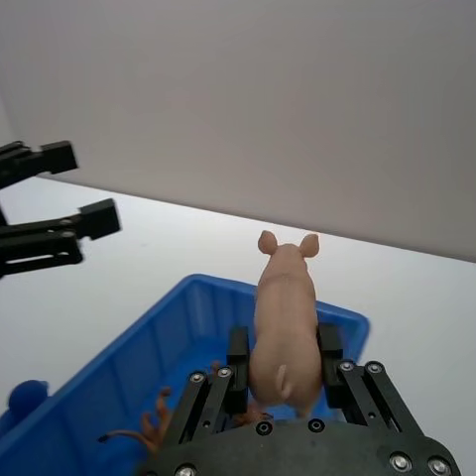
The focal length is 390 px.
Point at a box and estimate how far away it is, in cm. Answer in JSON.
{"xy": [183, 297], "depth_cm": 36.5}
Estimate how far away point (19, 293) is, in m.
0.480
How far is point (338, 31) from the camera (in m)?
0.468
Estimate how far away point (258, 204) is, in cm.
62.9
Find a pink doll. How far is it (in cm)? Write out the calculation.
Position in the image: (288, 321)
Endpoints: (254, 325), (315, 331)
Apparent size = sqrt((315 - 254)**2 + (331 - 325)**2) = 61 px
Actual size ~ 2.5 cm
Depth = focal length * actual size / apparent size = 390 * 2.5 / 61 = 16.0 cm
